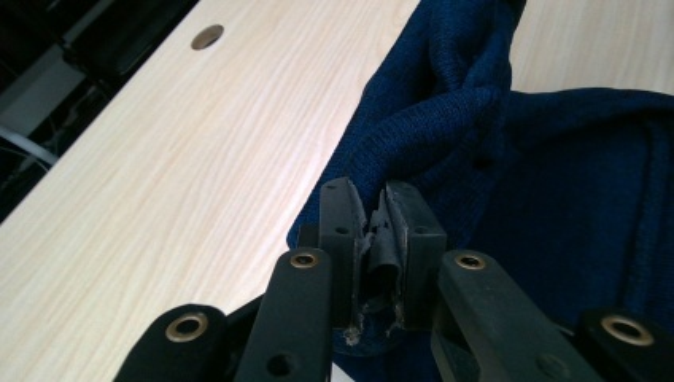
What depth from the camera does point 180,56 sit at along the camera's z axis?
1.472ft

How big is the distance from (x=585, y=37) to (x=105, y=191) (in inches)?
17.71

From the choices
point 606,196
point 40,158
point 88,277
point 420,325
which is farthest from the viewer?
point 40,158

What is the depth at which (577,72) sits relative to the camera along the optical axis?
0.802 feet

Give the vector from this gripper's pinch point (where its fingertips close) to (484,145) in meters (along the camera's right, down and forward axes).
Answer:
(0.042, -0.023, 0.007)

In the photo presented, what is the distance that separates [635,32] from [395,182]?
0.871 feet

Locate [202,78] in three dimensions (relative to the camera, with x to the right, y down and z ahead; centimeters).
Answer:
(-15.7, -13.1, 40.2)

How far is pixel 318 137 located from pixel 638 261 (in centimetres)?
22.0

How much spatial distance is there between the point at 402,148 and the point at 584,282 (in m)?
0.131

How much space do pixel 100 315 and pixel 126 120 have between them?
24.0 cm

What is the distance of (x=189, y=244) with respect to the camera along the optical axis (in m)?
0.280

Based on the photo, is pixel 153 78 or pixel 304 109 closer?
pixel 304 109

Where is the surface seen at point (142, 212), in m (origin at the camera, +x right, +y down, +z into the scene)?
(-0.180, 0.020, 0.317)

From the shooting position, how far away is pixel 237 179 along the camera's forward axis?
0.983 ft

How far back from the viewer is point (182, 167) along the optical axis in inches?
13.05

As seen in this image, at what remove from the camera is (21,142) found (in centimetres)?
127.3

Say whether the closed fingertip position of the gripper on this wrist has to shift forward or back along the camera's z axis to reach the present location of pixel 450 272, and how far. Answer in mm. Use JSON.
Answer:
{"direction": "back", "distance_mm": 46}

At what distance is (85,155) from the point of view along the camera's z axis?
0.401 m

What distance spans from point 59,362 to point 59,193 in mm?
197

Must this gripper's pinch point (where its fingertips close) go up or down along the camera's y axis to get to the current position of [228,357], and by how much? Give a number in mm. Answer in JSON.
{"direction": "down", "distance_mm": 22}

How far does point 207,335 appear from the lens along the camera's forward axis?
5.6cm

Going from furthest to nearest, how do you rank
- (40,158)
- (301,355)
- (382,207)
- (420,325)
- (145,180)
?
(40,158)
(145,180)
(382,207)
(420,325)
(301,355)

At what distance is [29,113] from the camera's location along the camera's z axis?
4.264ft

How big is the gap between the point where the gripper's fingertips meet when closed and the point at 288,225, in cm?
15.2

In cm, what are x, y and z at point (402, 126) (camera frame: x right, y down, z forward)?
(1.9, -1.9, 10.1)

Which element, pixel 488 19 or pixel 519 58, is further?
pixel 519 58
